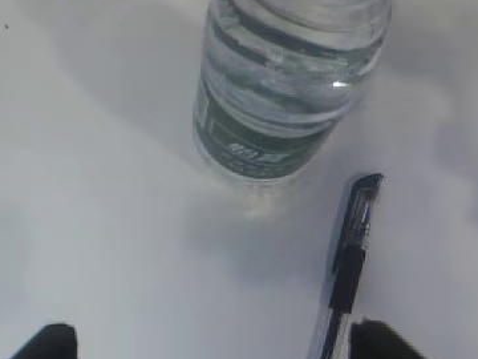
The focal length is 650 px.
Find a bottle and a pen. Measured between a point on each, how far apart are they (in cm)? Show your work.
Bottle: pixel (299, 5), depth: about 17.8 cm
Pen: pixel (349, 258), depth: about 30.2 cm
Difference across the image: about 9.1 cm
Depth difference = 30.2 - 17.8 = 12.4 cm
Total distance = sqrt(difference across the image^2 + depth difference^2) = sqrt(9.1^2 + 12.4^2) = 15.4 cm
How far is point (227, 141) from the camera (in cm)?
25.7
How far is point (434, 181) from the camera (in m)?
0.321
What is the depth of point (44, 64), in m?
0.321
